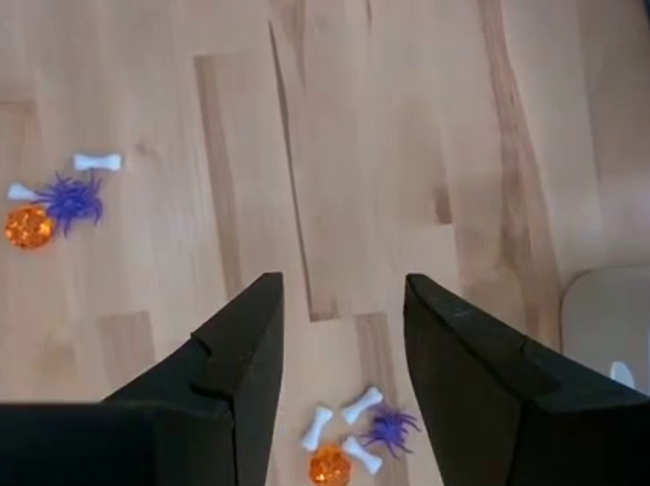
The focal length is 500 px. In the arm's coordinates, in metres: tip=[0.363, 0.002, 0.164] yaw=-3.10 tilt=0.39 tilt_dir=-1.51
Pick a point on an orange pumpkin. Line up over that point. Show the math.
Orange pumpkin: pixel (330, 470)
Where the gripper would land: (326, 259)
Gap right in the image ≈ 0.002 m
Gap up in the image ≈ -0.117 m
Image right, in the arm's axes = (cos(yaw), sin(yaw)) = (cos(-3.10), sin(-3.10)) = (-0.999, -0.042)
Image up, in the arm's axes = (-sin(yaw), cos(yaw)) = (0.042, -0.999)
Move = gap right × image right + gap up × image up = 0.002 × (-0.999, -0.042) + (-0.117) × (0.042, -0.999) = (-0.007, 0.117) m
Goal = tip + move = (0.363, 0.002) + (-0.007, 0.117) = (0.356, 0.119) m
Distance to move = √((-0.007)² + 0.117²) = 0.117 m
Lined up to begin with (within 0.02 m)? 0.117 ≥ 0.02, so no
